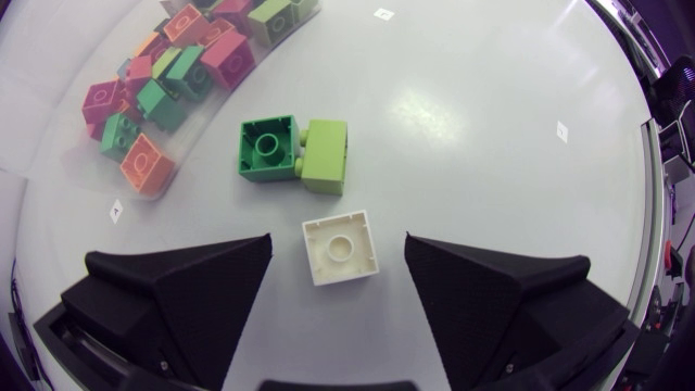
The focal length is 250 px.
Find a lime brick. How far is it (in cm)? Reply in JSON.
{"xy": [325, 155], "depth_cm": 11.6}
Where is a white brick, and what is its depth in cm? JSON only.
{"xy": [339, 249], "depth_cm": 11.5}
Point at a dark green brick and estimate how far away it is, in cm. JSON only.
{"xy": [267, 151], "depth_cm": 14.1}
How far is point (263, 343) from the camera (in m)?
0.119
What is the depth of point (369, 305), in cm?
12.5
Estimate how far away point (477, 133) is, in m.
0.150
